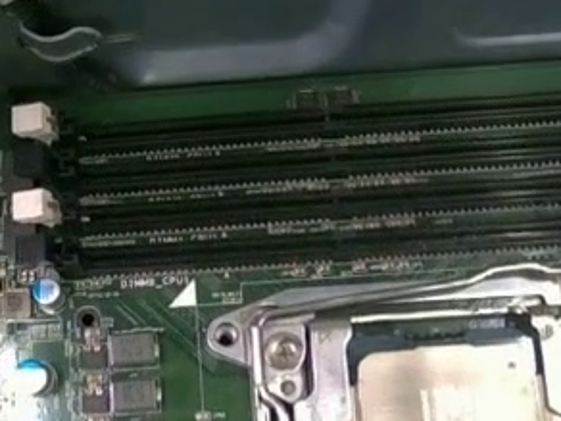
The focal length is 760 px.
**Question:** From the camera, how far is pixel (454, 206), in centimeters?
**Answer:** The depth is 18.9 cm.

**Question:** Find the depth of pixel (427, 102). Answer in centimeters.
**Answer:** Roughly 19.6 cm from the viewpoint.

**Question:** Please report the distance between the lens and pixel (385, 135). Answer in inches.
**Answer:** Somewhere near 7.6 in.

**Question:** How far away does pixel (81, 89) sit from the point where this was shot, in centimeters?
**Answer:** 19.1 cm from the camera.

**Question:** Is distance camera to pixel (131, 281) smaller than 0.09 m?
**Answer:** No

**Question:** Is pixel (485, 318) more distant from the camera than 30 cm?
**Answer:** No

